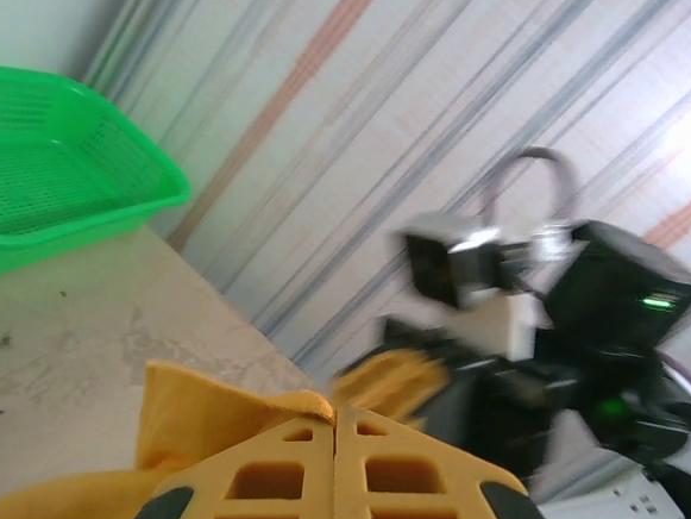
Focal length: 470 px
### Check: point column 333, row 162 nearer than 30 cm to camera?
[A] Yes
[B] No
[B] No

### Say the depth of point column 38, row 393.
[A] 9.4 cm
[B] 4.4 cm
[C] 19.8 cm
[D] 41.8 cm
[D] 41.8 cm

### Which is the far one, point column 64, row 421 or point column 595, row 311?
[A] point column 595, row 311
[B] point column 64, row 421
[B] point column 64, row 421

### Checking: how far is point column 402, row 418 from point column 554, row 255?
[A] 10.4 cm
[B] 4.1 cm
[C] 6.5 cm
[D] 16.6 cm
[A] 10.4 cm

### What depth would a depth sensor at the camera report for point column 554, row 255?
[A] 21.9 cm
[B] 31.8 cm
[A] 21.9 cm

